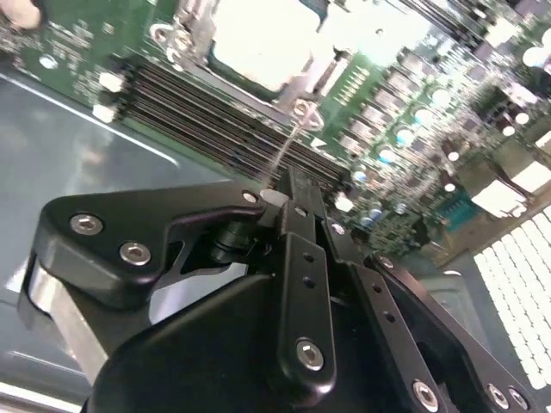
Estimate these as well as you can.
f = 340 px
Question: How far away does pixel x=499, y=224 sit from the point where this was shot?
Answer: 19.6 cm.

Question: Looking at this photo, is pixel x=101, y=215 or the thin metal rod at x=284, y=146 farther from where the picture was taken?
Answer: The thin metal rod at x=284, y=146.

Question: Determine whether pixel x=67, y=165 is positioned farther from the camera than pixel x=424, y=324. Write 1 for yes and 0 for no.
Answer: 1

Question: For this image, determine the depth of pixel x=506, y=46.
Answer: 16.4 cm.

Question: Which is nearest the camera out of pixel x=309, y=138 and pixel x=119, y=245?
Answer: Pixel x=119, y=245.

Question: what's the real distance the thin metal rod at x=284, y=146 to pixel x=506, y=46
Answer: 12.4 cm.

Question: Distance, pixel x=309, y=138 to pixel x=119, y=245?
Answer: 15.6 cm.

